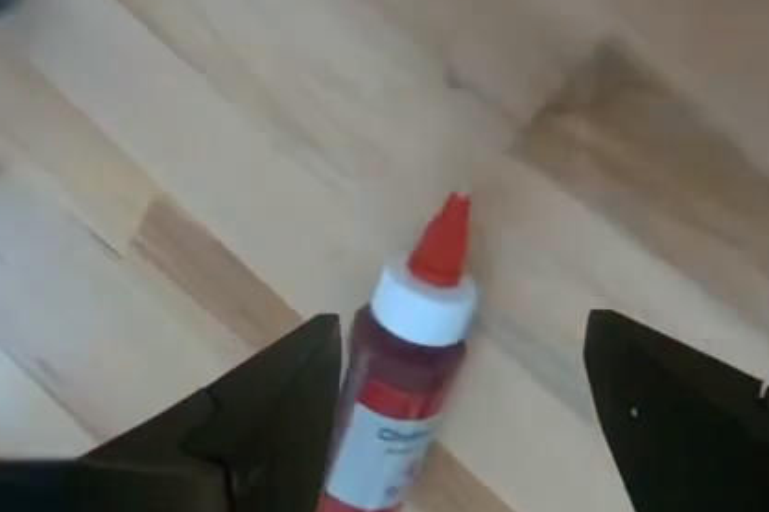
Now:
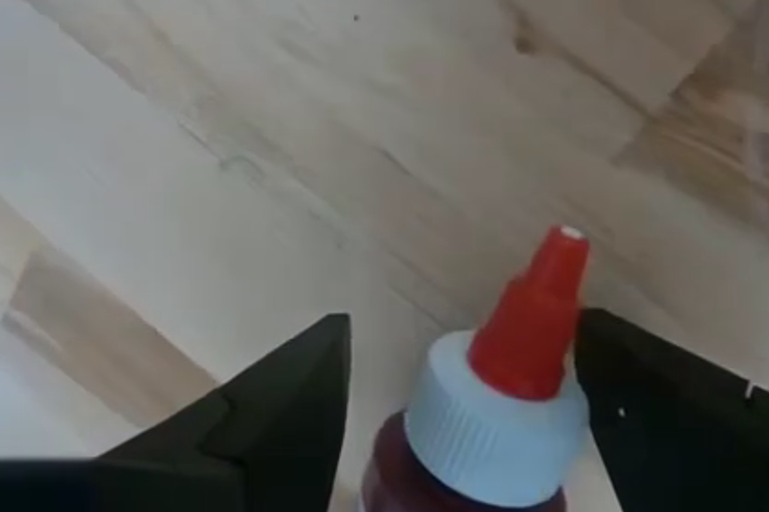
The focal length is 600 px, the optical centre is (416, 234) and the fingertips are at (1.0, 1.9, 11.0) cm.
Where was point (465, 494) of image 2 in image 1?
[404, 337]
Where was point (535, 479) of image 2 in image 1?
[443, 330]
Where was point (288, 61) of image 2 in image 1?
[319, 89]
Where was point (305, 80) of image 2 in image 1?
[328, 100]
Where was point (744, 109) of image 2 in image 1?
[576, 126]
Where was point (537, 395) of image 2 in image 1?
[447, 285]
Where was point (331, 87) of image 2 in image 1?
[343, 104]
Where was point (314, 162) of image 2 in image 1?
[333, 149]
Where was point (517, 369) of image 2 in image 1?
[433, 268]
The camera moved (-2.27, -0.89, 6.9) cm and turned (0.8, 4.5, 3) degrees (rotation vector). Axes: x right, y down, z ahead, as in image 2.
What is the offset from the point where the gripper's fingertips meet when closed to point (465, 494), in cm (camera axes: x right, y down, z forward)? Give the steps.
In image 1: (404, 337)
Lens distortion: small
Without the rotation = (404, 337) rotated by (-0.8, -4.5, -3) degrees = (362, 348)
Parallax in y = 348 - 494 = -146 px
Pixels from centre = 348 - 234 = 114 px
Depth = (focal length × move down - pixels from centre × move ahead) / parallax = (600 × (-0.89) - 114 × 6.9) / (-146) = (-534 - 786.6) / (-146) = -1320.6 / (-146) = 9.0 cm
Right of the camera = (x - centre x) × depth / focal length = (465 - 416) × 9.0 / 600 = 0.7 cm
Down from the camera = (y - centre y) × depth / focal length = (494 - 234) × 9.0 / 600 = 3.9 cm
From the fingertips = (right, down, depth) - fingertips = (0.7, 3.9, 9.0) - (1.0, 1.9, 11.0) = (-0.3, 2.0, -2.0) cm
Is that point where the fingertips would close? maybe
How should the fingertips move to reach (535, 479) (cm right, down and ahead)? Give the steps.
In image 1: (443, 330)
Lens distortion: small
Without the rotation = (443, 330) rotated by (-0.8, -4.5, -3) degrees = (401, 338)
Parallax in y = 338 - 479 = -141 px
Pixels from centre = 338 - 234 = 104 px
Depth = (focal length × move down - pixels from centre × move ahead) / parallax = (600 × (-0.89) - 104 × 6.9) / (-141) = (-534 - 717.6) / (-141) = -1251.6 / (-141) = 8.9 cm
Right of the camera = (x - centre x) × depth / focal length = (535 - 416) × 8.9 / 600 = 1.8 cm
Down from the camera = (y - centre y) × depth / focal length = (479 - 234) × 8.9 / 600 = 3.6 cm
From the fingertips = (right, down, depth) - fingertips = (1.8, 3.6, 8.9) - (1.0, 1.9, 11.0) = (0.8, 1.7, -2.1) cm
Is that point where the fingertips would close? maybe
